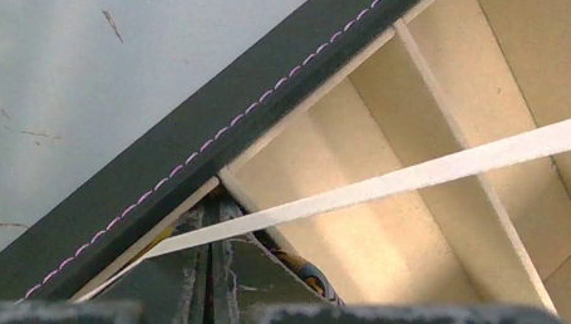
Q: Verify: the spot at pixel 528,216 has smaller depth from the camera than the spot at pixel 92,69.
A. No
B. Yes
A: A. No
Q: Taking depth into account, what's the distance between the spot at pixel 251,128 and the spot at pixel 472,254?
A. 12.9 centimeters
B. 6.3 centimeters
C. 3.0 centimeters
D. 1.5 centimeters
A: A. 12.9 centimeters
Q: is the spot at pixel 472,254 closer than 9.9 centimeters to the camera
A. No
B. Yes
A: A. No
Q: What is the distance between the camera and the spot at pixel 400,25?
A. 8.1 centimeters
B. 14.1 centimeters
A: B. 14.1 centimeters
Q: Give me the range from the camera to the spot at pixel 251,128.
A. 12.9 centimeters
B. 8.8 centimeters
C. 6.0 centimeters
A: A. 12.9 centimeters
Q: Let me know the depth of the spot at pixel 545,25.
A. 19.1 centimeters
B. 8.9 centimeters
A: A. 19.1 centimeters
